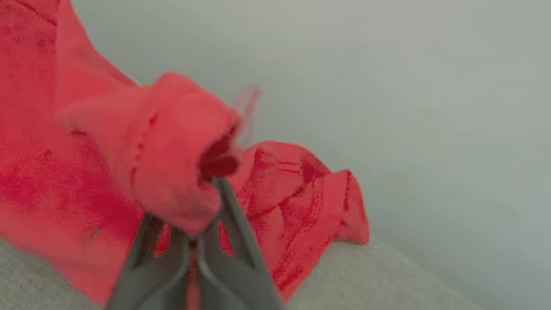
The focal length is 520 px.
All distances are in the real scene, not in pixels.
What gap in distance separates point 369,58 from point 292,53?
58 millimetres

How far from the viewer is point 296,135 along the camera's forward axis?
0.442 metres

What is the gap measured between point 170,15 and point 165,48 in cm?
3.4

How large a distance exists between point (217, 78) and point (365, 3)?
14.2 centimetres

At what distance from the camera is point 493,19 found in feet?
1.079

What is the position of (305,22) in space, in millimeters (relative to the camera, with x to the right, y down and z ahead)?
(20, -95, 378)

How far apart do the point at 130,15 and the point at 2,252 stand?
290mm

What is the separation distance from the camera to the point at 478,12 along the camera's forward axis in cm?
33.0

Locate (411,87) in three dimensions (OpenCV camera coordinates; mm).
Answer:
(92, -47, 377)

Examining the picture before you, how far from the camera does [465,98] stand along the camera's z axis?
1.202 feet

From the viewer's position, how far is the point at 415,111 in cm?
38.7

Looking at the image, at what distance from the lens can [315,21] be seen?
375 millimetres

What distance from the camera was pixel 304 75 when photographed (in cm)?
40.4

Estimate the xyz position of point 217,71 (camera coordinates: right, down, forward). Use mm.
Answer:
(-50, -72, 437)

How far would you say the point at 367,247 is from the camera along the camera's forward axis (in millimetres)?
296

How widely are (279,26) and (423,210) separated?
18.6 centimetres

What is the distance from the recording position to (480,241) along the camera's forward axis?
0.434m
